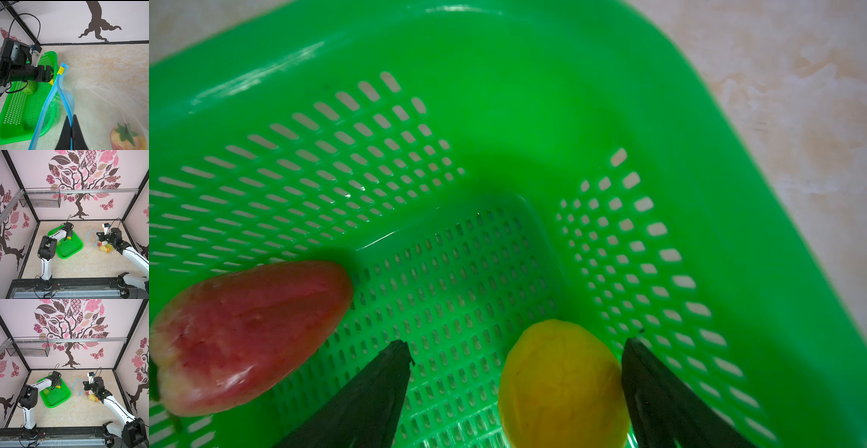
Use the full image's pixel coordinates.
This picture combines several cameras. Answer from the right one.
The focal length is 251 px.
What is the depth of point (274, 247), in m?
0.127
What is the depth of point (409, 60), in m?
0.077
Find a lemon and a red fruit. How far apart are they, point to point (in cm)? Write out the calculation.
Lemon: pixel (563, 384), depth ≈ 8.9 cm
Red fruit: pixel (246, 337), depth ≈ 10.8 cm
Gap in the image plane ≈ 13.3 cm
Depth gap = 10.8 - 8.9 = 1.9 cm
Straight-line distance = √(gap in the image plane² + depth gap²) = √(13.3² + 1.9²) = 13.4 cm
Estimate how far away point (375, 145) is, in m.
0.101
